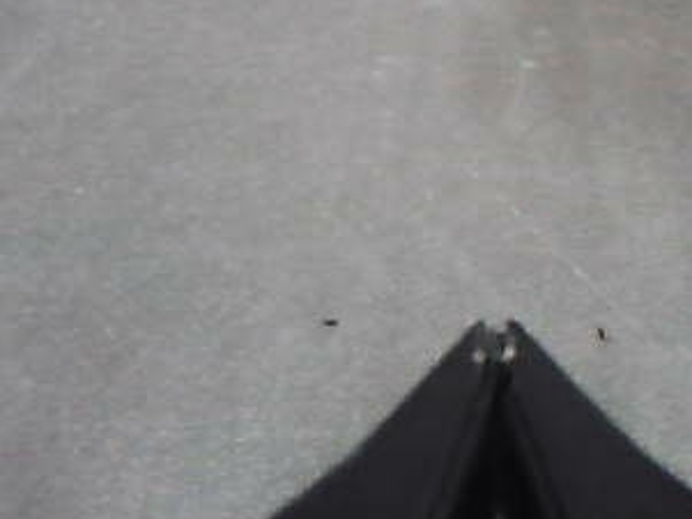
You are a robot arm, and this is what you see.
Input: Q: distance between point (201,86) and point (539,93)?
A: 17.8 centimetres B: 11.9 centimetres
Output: B
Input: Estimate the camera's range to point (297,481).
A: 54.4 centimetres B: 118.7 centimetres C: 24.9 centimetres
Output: C
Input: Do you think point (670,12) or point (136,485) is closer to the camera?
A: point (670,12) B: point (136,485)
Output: B
